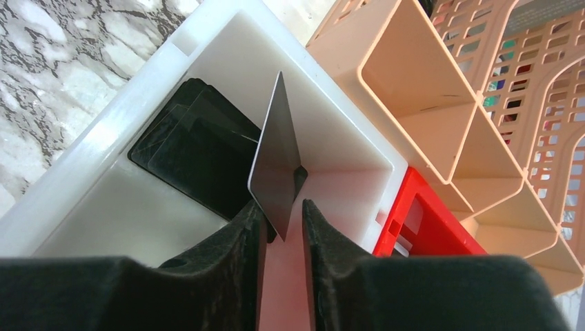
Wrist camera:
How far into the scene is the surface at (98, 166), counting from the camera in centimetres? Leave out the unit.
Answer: 8.4
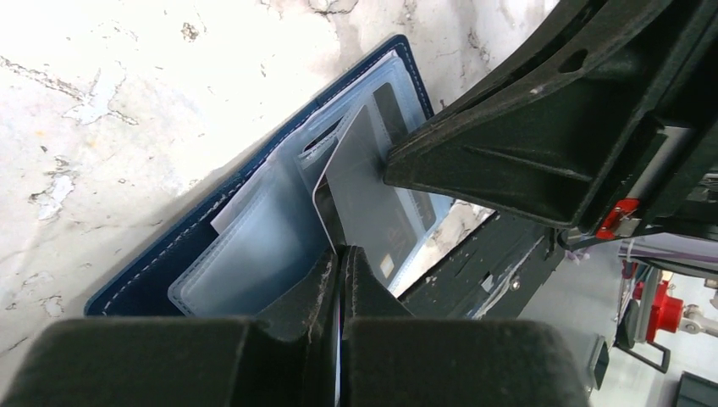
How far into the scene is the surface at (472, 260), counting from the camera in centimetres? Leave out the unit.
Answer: 26.7
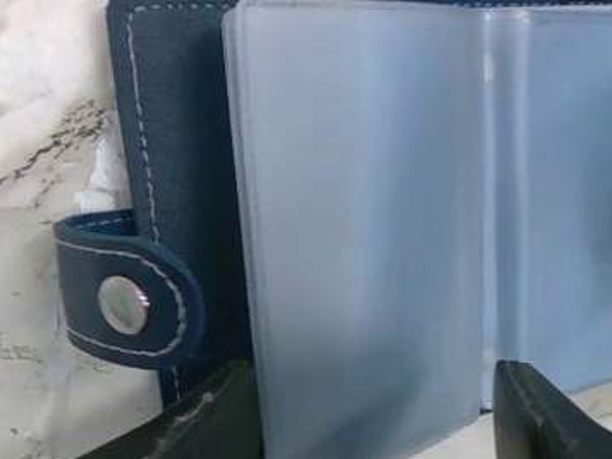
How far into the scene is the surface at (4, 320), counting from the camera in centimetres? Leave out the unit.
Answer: 15.2
